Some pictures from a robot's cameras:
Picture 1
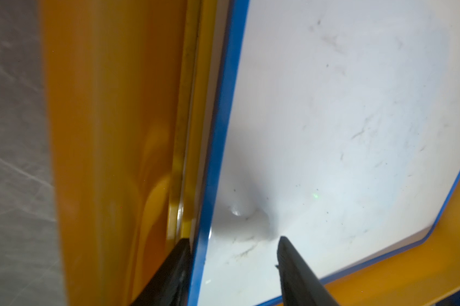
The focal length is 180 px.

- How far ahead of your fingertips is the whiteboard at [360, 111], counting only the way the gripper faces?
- about 1.1 inches
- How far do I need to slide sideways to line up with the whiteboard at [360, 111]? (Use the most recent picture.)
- 2.6 inches to the right
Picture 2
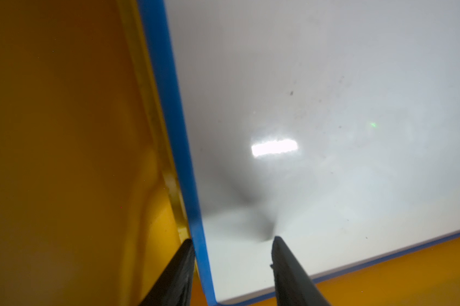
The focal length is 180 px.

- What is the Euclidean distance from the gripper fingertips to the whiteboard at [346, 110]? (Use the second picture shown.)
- about 3.1 inches
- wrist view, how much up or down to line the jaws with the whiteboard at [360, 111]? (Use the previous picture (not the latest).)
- 2.3 inches up
